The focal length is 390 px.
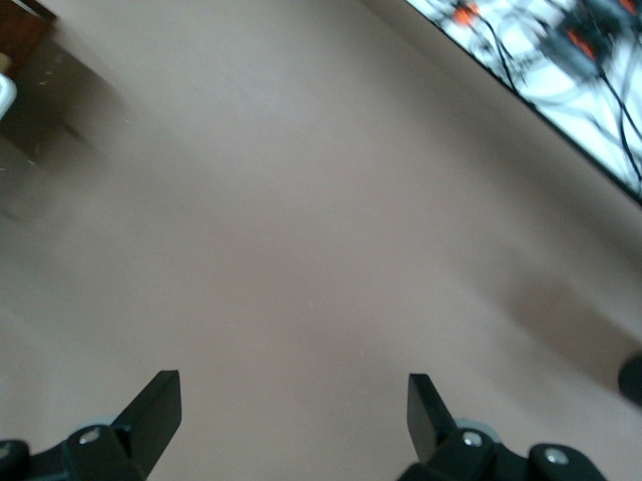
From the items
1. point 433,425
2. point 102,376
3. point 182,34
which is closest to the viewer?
point 433,425

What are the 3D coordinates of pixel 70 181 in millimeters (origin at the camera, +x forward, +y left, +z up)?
(609, 400, 96)

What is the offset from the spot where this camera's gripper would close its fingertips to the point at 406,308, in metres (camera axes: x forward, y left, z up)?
(0.456, -0.144, -0.046)

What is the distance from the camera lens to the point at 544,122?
1.779 ft

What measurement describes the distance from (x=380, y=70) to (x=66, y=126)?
19.60 inches

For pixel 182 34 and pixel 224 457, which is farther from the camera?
pixel 224 457

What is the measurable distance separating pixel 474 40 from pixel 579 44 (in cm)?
13.0

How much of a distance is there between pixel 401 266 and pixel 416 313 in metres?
0.080

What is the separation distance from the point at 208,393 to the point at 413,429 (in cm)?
56.9

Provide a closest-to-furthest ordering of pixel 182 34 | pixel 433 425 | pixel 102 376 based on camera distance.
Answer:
pixel 433 425 < pixel 182 34 < pixel 102 376

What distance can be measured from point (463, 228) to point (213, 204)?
1.301ft

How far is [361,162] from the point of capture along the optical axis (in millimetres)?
604

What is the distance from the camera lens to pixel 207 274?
618 mm

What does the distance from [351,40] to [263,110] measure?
0.172m

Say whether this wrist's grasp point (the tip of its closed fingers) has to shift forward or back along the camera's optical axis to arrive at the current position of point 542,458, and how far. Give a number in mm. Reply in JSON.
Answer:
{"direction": "back", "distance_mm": 68}

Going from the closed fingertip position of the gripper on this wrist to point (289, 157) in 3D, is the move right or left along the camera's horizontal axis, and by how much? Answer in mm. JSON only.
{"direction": "left", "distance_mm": 42}

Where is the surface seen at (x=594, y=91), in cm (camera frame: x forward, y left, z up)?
(51.3, -36.1, 20.1)

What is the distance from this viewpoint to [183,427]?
2.086ft

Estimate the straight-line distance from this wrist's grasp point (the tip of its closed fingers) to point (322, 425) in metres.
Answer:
0.529

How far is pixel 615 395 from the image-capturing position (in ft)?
2.059

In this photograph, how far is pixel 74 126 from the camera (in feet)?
1.980

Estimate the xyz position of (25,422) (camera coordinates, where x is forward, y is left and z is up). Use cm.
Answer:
(63.7, 49.3, -29.9)

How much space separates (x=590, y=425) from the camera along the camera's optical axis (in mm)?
631

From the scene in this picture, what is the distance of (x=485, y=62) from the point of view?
1.760ft

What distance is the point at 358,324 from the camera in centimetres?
62.2

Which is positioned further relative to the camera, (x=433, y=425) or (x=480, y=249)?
(x=480, y=249)

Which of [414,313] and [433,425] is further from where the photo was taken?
[414,313]
